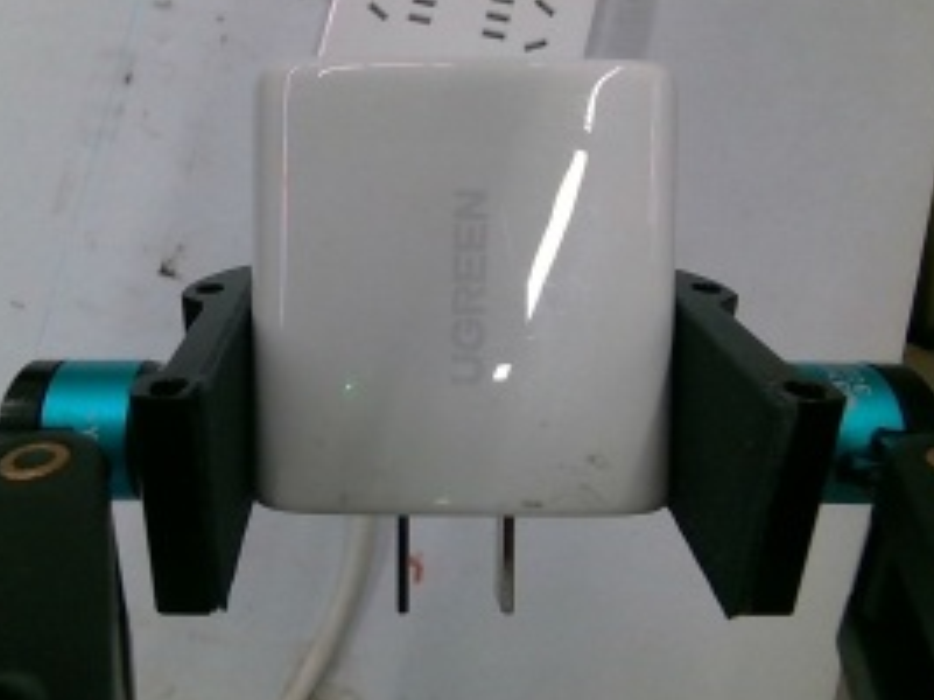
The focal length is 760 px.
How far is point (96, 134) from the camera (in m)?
0.29
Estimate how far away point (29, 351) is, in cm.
27.8
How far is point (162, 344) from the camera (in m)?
0.28
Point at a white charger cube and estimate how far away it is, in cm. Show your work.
Pixel: (467, 267)
Edge pixels: (257, 287), (669, 287)
Apparent size = 669 - 257 = 412 px
Physical size ≈ 4.8 cm
Distance = focal length * physical size / apparent size = 760 * 4.8 / 412 = 8.9 cm
